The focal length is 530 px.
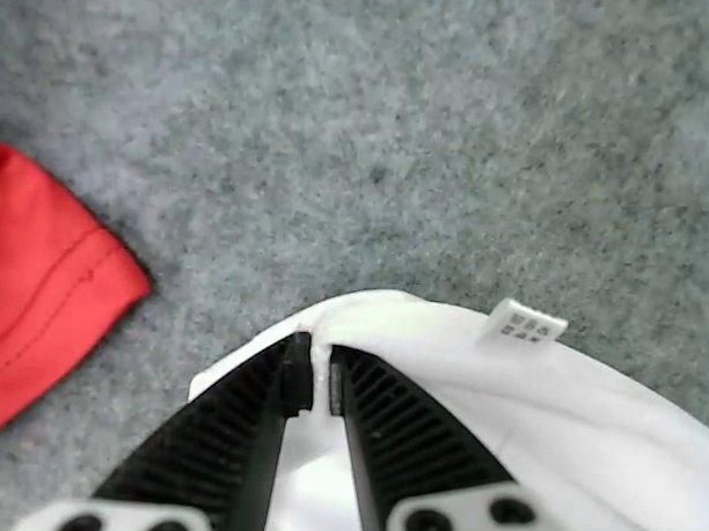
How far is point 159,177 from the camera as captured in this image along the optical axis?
4.60 inches

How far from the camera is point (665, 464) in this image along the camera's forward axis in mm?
128

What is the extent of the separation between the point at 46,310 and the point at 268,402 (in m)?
0.053

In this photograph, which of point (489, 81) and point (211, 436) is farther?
point (489, 81)

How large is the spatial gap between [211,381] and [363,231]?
0.169ft

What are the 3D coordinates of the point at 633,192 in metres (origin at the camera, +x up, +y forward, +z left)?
(0.016, 0.121, -0.063)

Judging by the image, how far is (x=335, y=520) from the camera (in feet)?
0.420

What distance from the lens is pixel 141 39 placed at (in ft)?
0.366

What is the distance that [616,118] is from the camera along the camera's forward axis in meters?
0.118

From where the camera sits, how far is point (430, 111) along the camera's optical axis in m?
0.116

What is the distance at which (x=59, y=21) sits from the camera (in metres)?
0.111

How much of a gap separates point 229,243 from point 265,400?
0.037 meters

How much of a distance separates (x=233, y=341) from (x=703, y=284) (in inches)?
4.38

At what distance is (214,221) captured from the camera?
11.9 cm

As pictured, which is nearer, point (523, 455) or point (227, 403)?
point (227, 403)

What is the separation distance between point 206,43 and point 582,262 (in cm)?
9.7

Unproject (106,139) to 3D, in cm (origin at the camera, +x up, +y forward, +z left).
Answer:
(2.8, 11.5, 5.5)

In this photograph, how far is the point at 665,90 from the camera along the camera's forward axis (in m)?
0.117

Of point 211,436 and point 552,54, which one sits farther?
point 552,54

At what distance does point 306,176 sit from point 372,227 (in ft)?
0.062

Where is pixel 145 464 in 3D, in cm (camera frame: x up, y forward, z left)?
(-3.2, 8.4, 3.4)
